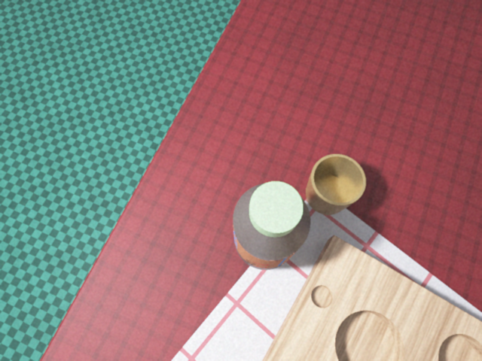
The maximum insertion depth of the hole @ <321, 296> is 6 millimeters.
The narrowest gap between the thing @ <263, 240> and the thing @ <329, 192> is 21 millimeters.
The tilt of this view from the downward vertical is 19 degrees.
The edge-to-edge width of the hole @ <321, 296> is 16 millimeters.
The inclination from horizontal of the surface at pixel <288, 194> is 0 degrees.
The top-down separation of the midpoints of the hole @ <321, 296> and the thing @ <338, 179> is 86 millimeters.
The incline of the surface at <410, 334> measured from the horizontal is 0 degrees.
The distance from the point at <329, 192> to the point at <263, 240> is 115 millimeters.
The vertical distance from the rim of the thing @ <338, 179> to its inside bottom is 35 millimeters.
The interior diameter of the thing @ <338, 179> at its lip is 37 millimeters.
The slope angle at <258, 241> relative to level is 59 degrees.
